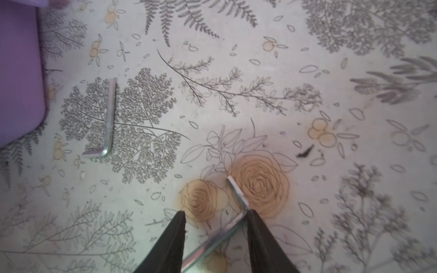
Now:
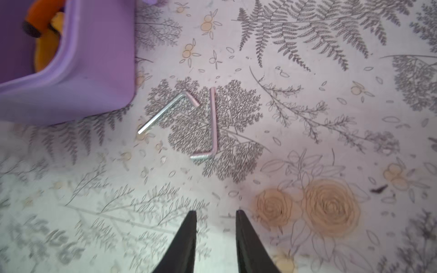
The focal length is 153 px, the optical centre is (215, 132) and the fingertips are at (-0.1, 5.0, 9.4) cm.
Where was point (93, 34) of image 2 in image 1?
out of view
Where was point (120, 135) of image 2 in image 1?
[38, 159]
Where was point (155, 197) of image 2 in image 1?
[79, 219]
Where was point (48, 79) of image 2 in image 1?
out of view
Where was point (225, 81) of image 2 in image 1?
[134, 72]
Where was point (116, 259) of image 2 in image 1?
out of view
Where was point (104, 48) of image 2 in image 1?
out of view
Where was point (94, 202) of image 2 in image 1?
[19, 240]
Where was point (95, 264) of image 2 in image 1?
out of view
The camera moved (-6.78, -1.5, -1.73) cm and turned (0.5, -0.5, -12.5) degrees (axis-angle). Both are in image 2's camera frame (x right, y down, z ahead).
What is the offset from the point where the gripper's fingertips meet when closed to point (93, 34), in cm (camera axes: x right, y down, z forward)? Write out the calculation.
Same point in image 1: out of view, so can't triangulate
Estimated depth: about 11.9 cm
Right of the camera: about -9.5 cm
Down from the camera: about -7.2 cm
Offset = (right, down, depth) - fingertips = (-9.5, -7.2, 11.9) - (-0.1, 5.0, 9.4) = (-9.4, -12.2, 2.5) cm
Would the fingertips close on that exact spot? no
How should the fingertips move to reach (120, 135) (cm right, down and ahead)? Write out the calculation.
Same point in image 1: (38, 159)
Lens distortion: small
With the camera's turn undone = (38, 159) rotated by (-0.5, 0.5, 12.5) degrees = (39, 122)
Parallax in x = 39 - 120 = -81 px
Pixels from centre = 39 - 215 = -176 px
Depth = (focal length * move right - pixels from centre * move ahead) / parallax = (153 * (-6.78) - (-176) * (-1.73)) / (-81) = (-1037.34 - 304.48) / (-81) = -1341.82 / (-81) = 16.6 cm
Right of the camera = (x - centre x) * depth / focal length = (120 - 215) * 16.6 / 153 = -10.3 cm
Down from the camera = (y - centre y) * depth / focal length = (135 - 132) * 16.6 / 153 = 0.3 cm
Offset = (right, down, depth) - fingertips = (-10.3, 0.3, 16.6) - (-0.1, 5.0, 9.4) = (-10.2, -4.7, 7.2) cm
Would the fingertips close on that exact spot? no
